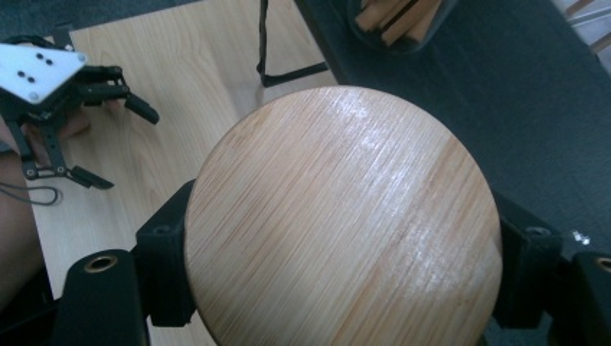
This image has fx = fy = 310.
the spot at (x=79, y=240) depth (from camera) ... 360mm.
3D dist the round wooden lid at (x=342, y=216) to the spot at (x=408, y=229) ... 16mm.
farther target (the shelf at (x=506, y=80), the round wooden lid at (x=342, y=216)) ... The shelf.
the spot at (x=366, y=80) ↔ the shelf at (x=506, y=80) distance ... 105mm.
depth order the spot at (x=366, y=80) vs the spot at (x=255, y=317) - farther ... The spot at (x=366, y=80).
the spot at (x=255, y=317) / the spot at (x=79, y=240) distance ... 390mm.
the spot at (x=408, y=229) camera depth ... 72mm.
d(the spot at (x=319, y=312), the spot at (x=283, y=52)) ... 464mm.
